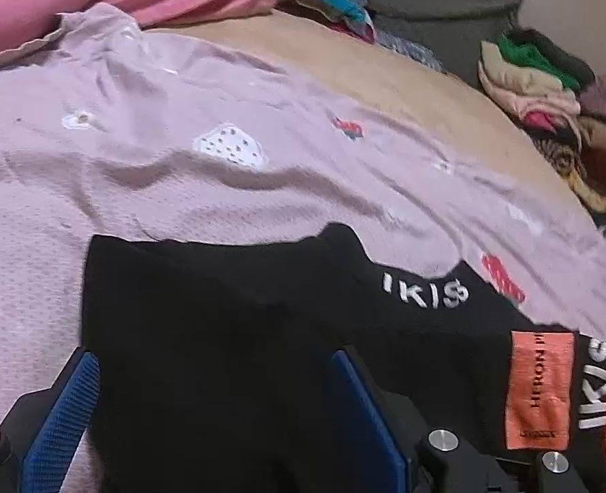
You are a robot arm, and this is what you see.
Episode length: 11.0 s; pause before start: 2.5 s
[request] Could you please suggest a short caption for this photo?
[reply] Gripper over a folded black garment
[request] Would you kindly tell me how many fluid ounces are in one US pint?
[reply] There are 16 US fluid ounces in one US pint.
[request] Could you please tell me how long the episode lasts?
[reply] The episode lasts 11.0 s.
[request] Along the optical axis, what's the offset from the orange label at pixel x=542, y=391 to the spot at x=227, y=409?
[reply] Approx. -33 mm.
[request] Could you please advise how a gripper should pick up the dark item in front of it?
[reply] Pinch a folded edge gently and lift slowly so that it stays folded.
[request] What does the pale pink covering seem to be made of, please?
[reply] It seems to be made of soft, lightly textured fabric.
